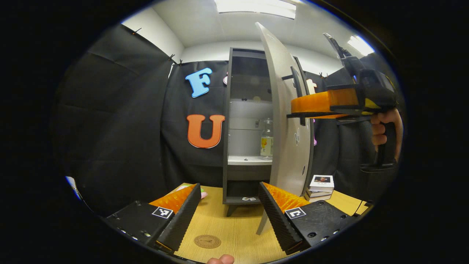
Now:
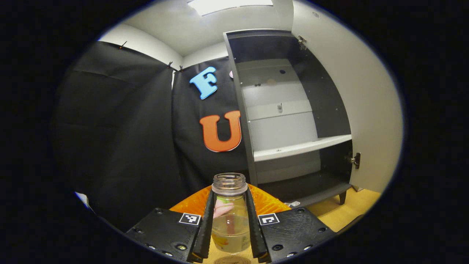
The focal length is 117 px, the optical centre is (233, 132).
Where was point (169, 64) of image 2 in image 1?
[171, 56]
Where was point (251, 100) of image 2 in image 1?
[235, 111]
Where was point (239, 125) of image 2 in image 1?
[220, 128]
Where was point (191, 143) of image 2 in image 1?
[175, 136]
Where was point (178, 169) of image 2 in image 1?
[160, 157]
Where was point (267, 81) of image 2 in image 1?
[253, 98]
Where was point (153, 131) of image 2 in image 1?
[144, 120]
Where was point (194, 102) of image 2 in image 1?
[185, 98]
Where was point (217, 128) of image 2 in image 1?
[201, 127]
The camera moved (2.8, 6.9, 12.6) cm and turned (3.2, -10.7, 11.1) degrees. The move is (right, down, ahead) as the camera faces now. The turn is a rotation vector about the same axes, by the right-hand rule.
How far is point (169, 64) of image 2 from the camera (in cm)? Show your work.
Same point in image 1: (171, 56)
Lens distortion: too large to triangulate
Estimated depth ~ 87.1 cm
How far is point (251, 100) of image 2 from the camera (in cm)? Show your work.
Same point in image 1: (235, 111)
Lens distortion: too large to triangulate
Estimated depth ~ 56.6 cm
